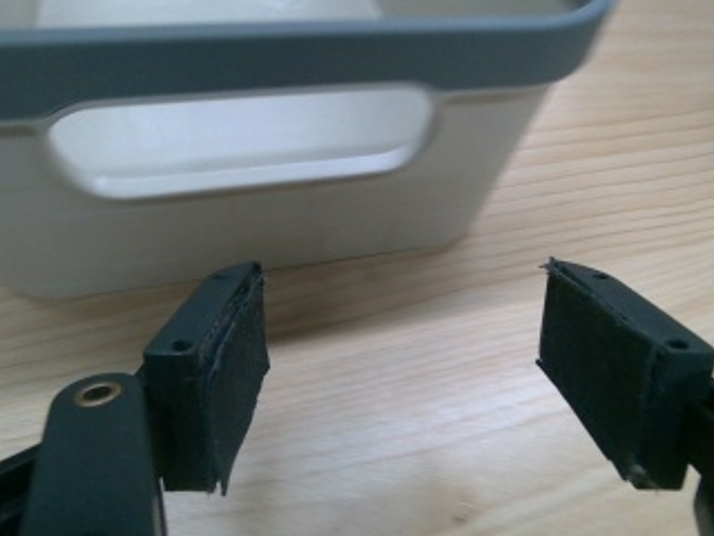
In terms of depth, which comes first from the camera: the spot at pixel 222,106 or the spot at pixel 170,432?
The spot at pixel 170,432
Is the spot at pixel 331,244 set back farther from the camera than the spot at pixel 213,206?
Yes
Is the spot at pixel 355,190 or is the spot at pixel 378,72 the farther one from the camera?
The spot at pixel 355,190
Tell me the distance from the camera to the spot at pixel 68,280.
Approximately 145 millimeters
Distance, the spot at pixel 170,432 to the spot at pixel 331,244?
Approximately 99 millimeters
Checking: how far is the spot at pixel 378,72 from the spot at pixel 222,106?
Approximately 139 millimeters
